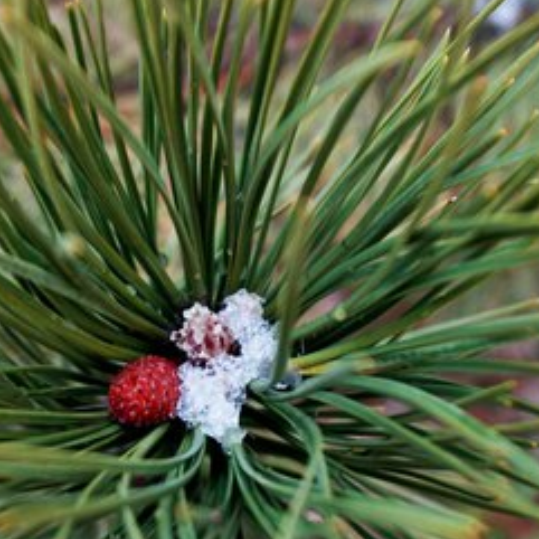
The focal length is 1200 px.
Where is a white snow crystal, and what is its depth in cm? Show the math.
Pixel: (227, 367)
Endpoints: (204, 432), (249, 291)
Apparent size = sqrt((249 - 204)**2 + (432 - 291)**2) = 148 px
Physical size ~ 1.6 cm
Depth = focal length * physical size / apparent size = 1200 * 1.6 / 148 = 13.0 cm
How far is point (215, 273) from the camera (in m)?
0.13
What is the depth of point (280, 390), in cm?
13.2
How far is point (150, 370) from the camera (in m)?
0.13
